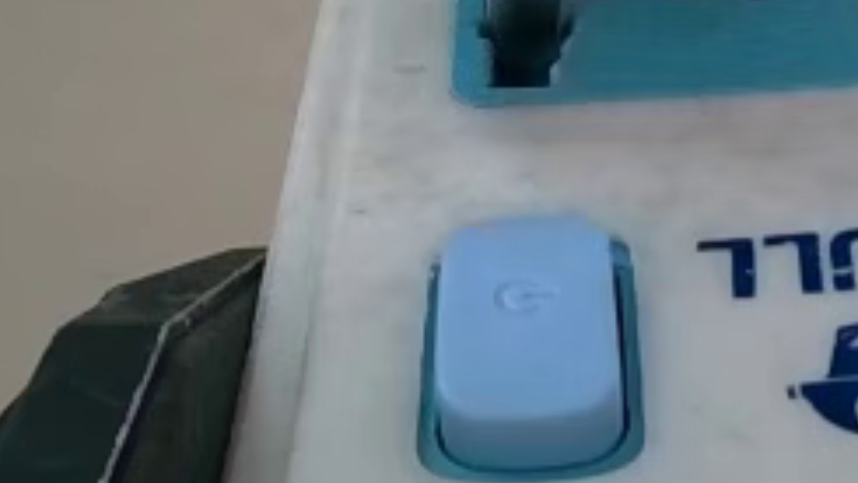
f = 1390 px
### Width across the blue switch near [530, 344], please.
Roughly 1.1 centimetres.

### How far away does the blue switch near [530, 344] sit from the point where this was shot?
Close to 7.7 centimetres.

